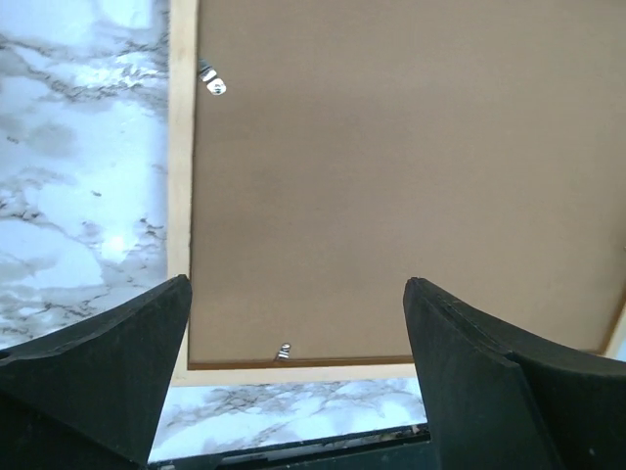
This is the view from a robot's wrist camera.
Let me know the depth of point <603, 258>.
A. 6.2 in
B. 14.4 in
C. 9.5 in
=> B
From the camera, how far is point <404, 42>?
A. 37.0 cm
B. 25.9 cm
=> B
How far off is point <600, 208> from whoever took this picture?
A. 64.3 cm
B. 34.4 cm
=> B
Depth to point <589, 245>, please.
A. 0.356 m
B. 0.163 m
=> A
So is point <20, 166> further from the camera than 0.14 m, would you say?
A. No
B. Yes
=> B
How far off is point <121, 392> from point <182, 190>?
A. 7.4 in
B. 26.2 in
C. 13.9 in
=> A
